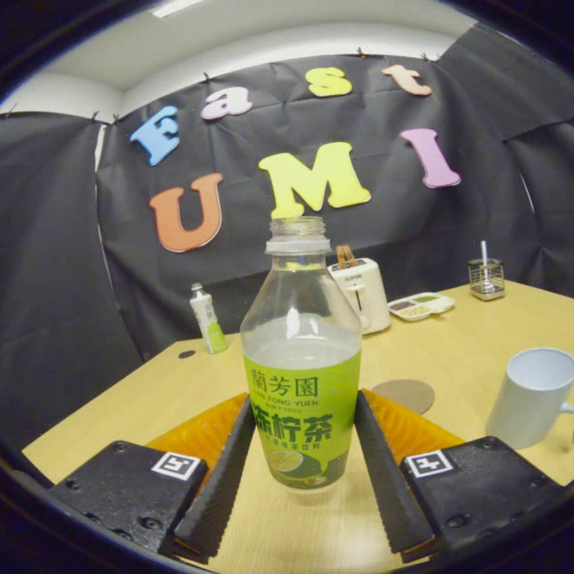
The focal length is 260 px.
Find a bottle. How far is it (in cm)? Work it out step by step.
Position in the image: (300, 324)
Opposite edges: (244, 359), (360, 346)
Size in pixels = sqrt((360 - 244)^2 + (359 - 346)^2) = 117 px
Actual size ≈ 5.6 cm
Distance = focal length * actual size / size in pixels = 260 * 5.6 / 117 = 12.4 cm
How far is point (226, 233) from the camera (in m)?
0.840
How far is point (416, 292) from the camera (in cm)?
79.7
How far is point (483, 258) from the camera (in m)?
0.558
